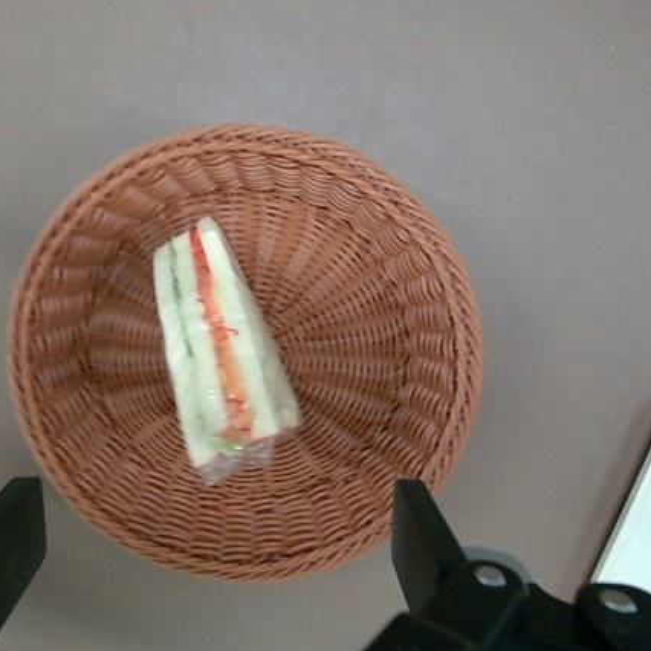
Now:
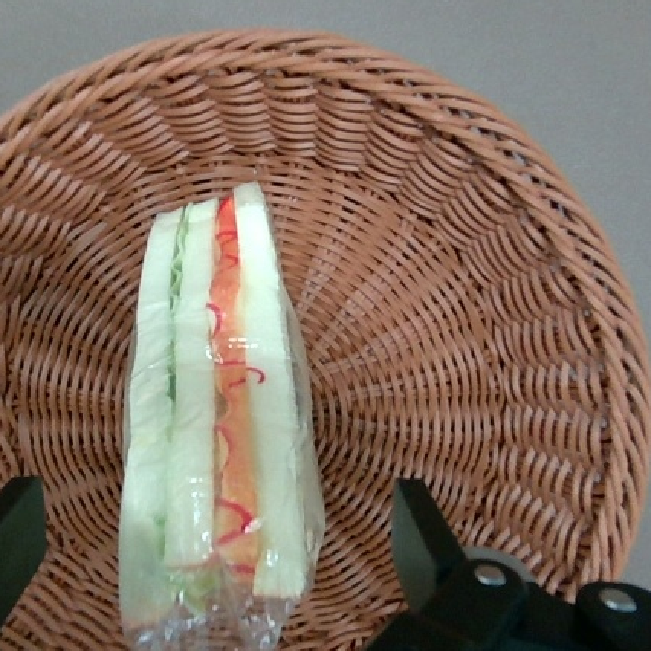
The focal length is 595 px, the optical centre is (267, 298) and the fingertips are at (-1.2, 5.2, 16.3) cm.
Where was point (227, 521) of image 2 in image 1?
[232, 407]
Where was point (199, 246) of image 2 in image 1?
[185, 264]
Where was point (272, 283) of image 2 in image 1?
[231, 278]
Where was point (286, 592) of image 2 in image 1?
[267, 433]
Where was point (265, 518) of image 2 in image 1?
[250, 401]
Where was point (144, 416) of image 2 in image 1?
[178, 369]
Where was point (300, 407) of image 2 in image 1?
[263, 343]
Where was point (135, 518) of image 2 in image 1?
[186, 418]
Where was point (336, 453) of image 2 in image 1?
[303, 365]
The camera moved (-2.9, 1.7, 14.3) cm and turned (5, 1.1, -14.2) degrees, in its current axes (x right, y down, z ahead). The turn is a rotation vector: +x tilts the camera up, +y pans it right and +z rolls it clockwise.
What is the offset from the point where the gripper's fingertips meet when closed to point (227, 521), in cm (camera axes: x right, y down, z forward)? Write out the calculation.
Match in image 1: (232, 407)
Lens distortion: small
Corrected for the turn = (232, 407) rotated by (-5, -1.1, 14.2) degrees = (187, 448)
Parallax in y = 448 - 521 = -73 px
Pixels from centre = 448 - 298 = 150 px
Depth = (focal length * move down - pixels from centre * move ahead) / parallax = (595 * 1.7 - 150 * 14.3) / (-73) = (1011.5 - 2145) / (-73) = -1133.5 / (-73) = 15.5 cm
Right of the camera = (x - centre x) * depth / focal length = (227 - 267) * 15.5 / 595 = -1.0 cm
Down from the camera = (y - centre y) * depth / focal length = (521 - 298) * 15.5 / 595 = 5.8 cm
From the fingertips = (right, down, depth) - fingertips = (-1.0, 5.8, 15.5) - (-1.2, 5.2, 16.3) = (0.2, 0.6, -0.8) cm
Between the fingers? yes
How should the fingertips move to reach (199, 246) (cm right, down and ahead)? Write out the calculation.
Match in image 1: (185, 264)
Lens distortion: small
Corrected for the turn = (185, 264) rotated by (-5, -1.1, 14.2) degrees = (178, 295)
Parallax in y = 295 - 246 = 49 px
Pixels from centre = 295 - 298 = -3 px
Depth = (focal length * move down - pixels from centre * move ahead) / parallax = (595 * 1.7 - (-3) * 14.3) / 49 = (1011.5 - (-42.9)) / 49 = 1054.4 / 49 = 21.5 cm
Right of the camera = (x - centre x) * depth / focal length = (199 - 267) * 21.5 / 595 = -2.5 cm
Down from the camera = (y - centre y) * depth / focal length = (246 - 298) * 21.5 / 595 = -1.9 cm
From the fingertips = (right, down, depth) - fingertips = (-2.5, -1.9, 21.5) - (-1.2, 5.2, 16.3) = (-1.3, -7.1, 5.2) cm
Between the fingers? no
